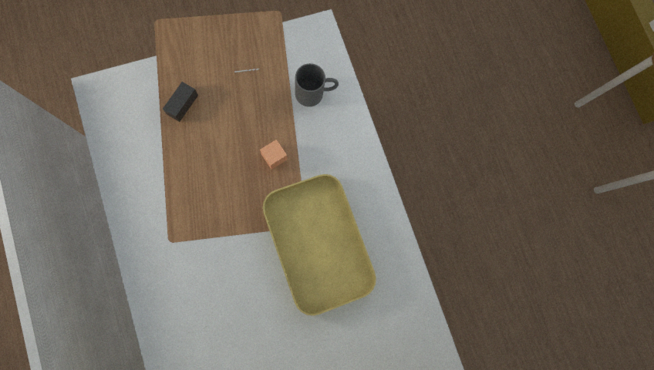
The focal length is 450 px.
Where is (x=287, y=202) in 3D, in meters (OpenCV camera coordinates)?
(-0.100, 0.044, 1.142)

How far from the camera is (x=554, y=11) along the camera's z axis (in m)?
2.045

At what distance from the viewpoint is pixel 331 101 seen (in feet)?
3.956

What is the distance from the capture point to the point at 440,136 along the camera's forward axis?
1891 mm

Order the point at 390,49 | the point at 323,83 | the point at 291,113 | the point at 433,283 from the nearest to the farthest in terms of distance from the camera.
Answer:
the point at 323,83 → the point at 291,113 → the point at 433,283 → the point at 390,49

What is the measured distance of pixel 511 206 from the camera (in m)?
1.855

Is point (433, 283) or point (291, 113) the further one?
point (433, 283)

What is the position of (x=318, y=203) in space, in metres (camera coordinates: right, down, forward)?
(-0.022, 0.046, 1.147)

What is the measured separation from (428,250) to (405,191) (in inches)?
9.94

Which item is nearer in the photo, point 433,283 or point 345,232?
point 345,232

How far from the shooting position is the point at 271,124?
3.873ft

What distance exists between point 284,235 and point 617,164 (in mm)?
1571

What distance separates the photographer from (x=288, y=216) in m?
1.135

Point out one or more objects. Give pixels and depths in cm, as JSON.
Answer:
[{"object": "mug", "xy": [311, 82], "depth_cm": 120.8}, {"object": "block", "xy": [180, 102], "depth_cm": 113.1}, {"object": "tray", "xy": [318, 244], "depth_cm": 112.7}]

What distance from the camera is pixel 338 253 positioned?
1127 mm

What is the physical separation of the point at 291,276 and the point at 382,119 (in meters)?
0.978

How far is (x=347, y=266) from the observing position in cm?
112.2

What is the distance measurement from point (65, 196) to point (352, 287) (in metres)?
0.823
